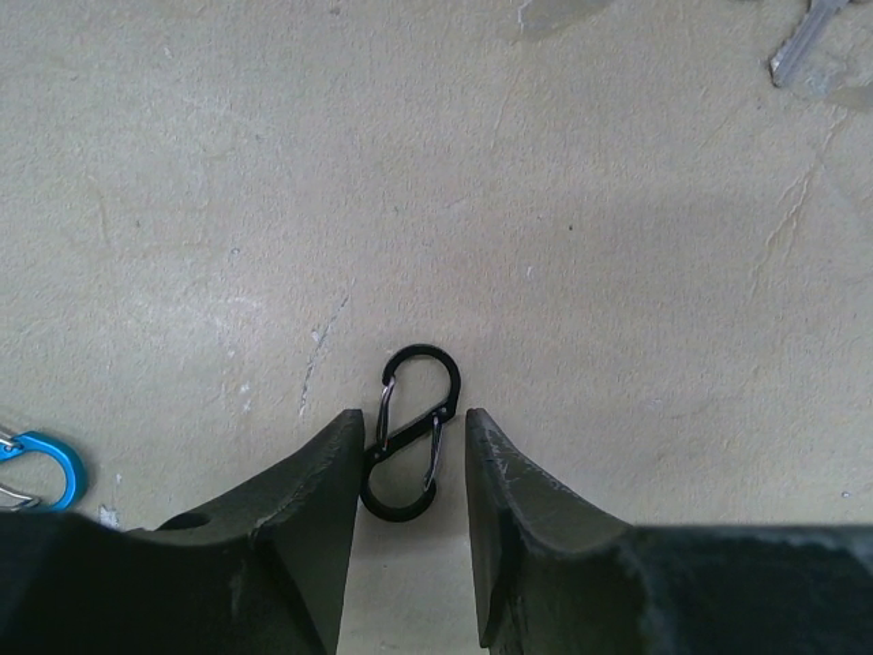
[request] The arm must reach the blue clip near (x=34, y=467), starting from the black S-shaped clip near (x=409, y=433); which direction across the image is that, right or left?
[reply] Left
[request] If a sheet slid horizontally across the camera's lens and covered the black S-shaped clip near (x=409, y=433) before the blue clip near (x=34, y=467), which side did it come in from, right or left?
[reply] Right
